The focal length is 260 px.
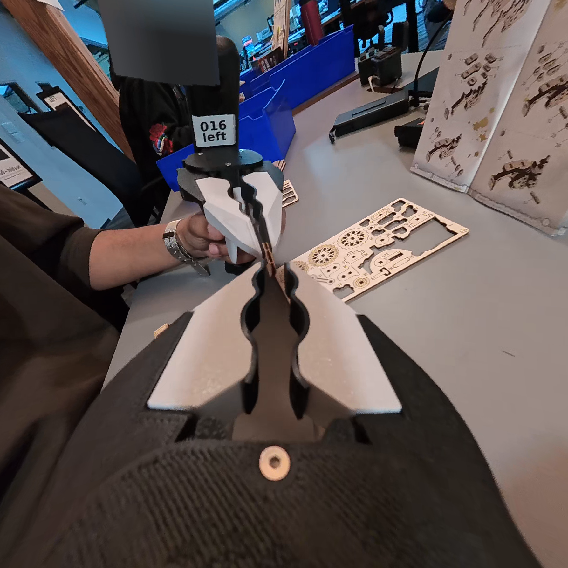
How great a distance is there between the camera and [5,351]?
0.245 meters

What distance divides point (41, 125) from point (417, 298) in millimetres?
1385

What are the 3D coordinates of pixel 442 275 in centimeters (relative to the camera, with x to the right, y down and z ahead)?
(12.6, -0.6, 20.7)

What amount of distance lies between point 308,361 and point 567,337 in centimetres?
17.0

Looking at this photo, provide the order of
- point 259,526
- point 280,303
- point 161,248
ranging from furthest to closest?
1. point 161,248
2. point 280,303
3. point 259,526

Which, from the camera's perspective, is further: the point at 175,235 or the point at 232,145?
the point at 175,235

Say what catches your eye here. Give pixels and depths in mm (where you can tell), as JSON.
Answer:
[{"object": "small slotted wooden strip", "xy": [268, 257]}, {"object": "laser-cut wooden parts sheet", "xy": [384, 249], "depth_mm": 253}]

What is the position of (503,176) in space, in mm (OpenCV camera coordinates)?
(181, -88, 218)

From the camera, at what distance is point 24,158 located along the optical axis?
313.5cm

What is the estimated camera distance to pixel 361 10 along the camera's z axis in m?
2.454

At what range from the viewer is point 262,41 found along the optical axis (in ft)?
16.098

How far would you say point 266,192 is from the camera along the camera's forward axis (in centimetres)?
19.8

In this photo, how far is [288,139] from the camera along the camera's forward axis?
0.585 m

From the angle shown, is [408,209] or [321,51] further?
[321,51]

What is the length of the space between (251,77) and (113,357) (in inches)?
45.31

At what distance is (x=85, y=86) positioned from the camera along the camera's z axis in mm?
1485

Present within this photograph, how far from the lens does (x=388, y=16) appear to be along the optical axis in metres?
3.320

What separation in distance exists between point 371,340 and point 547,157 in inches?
8.44
